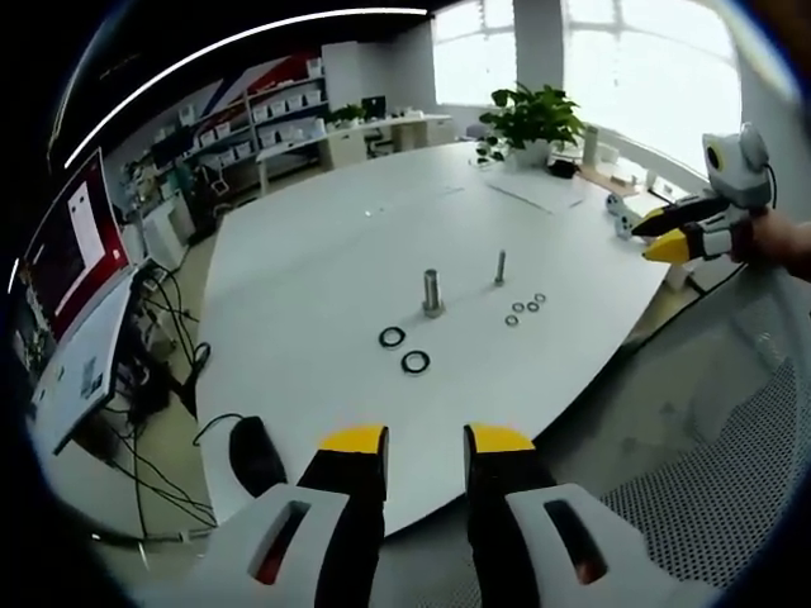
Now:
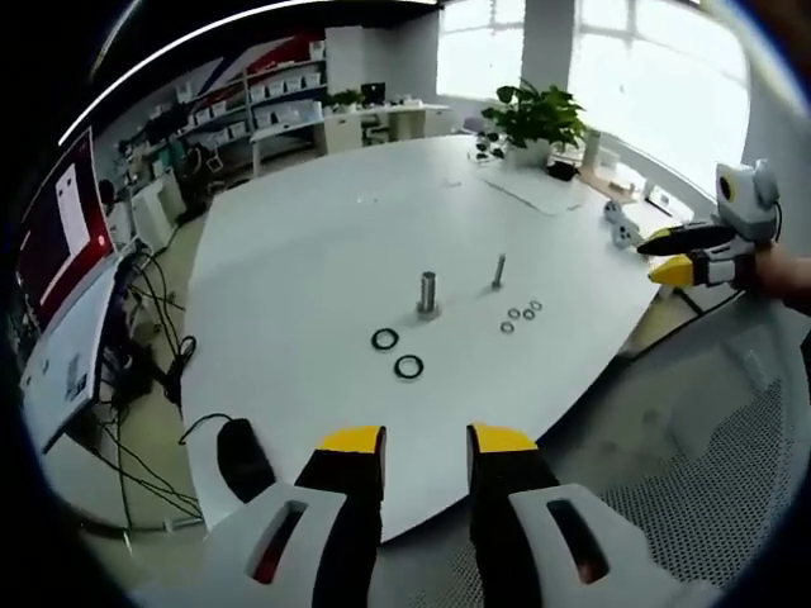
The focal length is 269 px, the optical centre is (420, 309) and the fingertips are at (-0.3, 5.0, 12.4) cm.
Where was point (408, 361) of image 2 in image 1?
[415, 357]
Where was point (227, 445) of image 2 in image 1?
[239, 442]
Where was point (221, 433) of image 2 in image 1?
[233, 432]
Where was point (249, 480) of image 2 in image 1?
[260, 475]
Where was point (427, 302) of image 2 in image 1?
[431, 299]
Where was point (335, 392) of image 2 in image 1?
[343, 389]
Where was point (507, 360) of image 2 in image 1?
[512, 353]
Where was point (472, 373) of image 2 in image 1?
[477, 366]
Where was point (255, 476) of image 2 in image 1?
[266, 471]
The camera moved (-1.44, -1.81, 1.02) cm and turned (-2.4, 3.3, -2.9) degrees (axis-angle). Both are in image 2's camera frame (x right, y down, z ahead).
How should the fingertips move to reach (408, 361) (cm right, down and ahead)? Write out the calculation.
Match in image 1: (415, 357)
Lens distortion: small
Without the rotation = (415, 357) rotated by (2.4, -3.3, 2.9) degrees = (397, 345)
Disparity in y = 345 - 361 = -16 px
Pixels from centre = 345 - 309 = 36 px
Depth = (focal length * move down - pixels from centre * move ahead) / disparity = (269 * (-1.81) - 36 * 1.02) / (-16) = (-486.89 - 36.72) / (-16) = -523.61 / (-16) = 32.7 cm
Right of the camera ≈ -1.4 cm
Down from the camera ≈ 6.5 cm
From the fingertips = (right, down, depth) - fingertips = (-1.4, 6.5, 32.7) - (-0.3, 5.0, 12.4) = (-1.1, 1.5, 20.3) cm
Would closing now pinch that exact spot? no
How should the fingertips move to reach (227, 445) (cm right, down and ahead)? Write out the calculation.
Match in image 1: (239, 442)
Lens distortion: too large to triangulate
Depth by eye ≈ 21.3 cm
Right of the camera ≈ -21.5 cm
Down from the camera ≈ 15.2 cm
From the fingertips = (right, down, depth) - fingertips = (-21.5, 15.2, 21.3) - (-0.3, 5.0, 12.4) = (-21.2, 10.2, 8.9) cm
Would closing now pinch that exact spot? no
